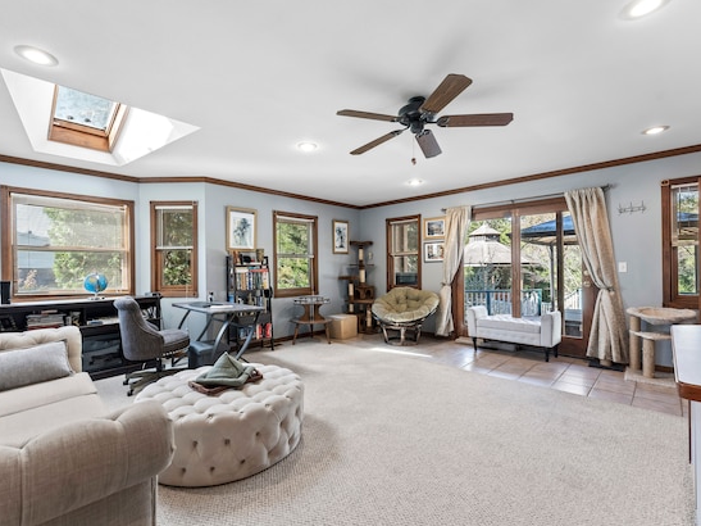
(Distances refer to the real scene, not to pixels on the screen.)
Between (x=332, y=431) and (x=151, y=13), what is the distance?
2.74m

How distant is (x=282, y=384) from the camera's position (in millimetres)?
2450

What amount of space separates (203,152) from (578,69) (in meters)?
3.37

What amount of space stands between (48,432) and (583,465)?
2696mm

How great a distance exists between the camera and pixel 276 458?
2.11 meters

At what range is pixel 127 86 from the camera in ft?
7.77

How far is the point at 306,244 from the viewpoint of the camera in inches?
251

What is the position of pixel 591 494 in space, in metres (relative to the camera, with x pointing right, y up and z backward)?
(1.27, -1.23, -1.91)

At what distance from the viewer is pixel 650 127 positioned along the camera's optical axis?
339 centimetres

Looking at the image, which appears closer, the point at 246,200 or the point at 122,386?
the point at 122,386

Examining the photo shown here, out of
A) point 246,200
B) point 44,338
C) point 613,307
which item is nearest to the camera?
point 44,338

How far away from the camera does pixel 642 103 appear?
286 cm

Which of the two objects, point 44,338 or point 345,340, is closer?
point 44,338

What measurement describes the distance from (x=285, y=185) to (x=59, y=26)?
3649 millimetres

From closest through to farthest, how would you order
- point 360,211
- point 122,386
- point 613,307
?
point 122,386, point 613,307, point 360,211

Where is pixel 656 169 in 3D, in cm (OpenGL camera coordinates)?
(350, 106, -419)

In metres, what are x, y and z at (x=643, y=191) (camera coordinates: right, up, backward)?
(3.42, 0.83, -4.27)

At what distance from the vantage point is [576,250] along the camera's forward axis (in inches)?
191

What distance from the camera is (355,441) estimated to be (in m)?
2.42

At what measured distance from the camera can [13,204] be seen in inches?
151

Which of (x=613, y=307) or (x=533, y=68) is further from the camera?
(x=613, y=307)

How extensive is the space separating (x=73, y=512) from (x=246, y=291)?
4.08m

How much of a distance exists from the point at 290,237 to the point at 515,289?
145 inches
